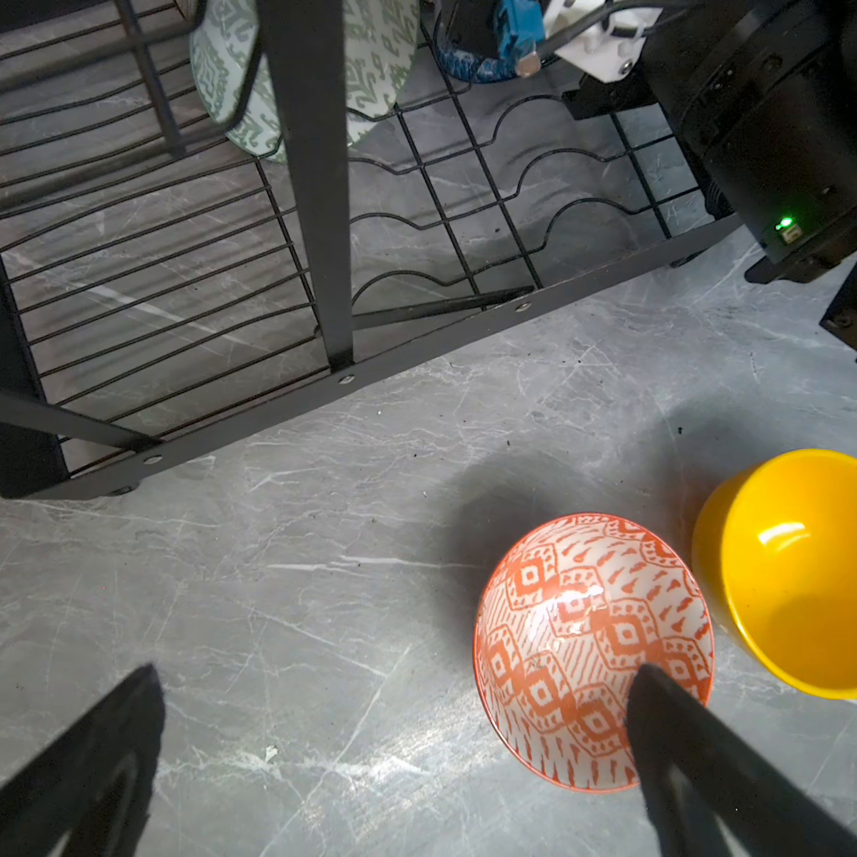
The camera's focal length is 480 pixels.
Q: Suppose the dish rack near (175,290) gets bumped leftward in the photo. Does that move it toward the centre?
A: No.
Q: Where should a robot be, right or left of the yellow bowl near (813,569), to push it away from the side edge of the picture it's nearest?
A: Right.
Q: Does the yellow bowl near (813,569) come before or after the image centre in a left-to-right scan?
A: After.
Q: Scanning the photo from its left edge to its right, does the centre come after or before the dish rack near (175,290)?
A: After.
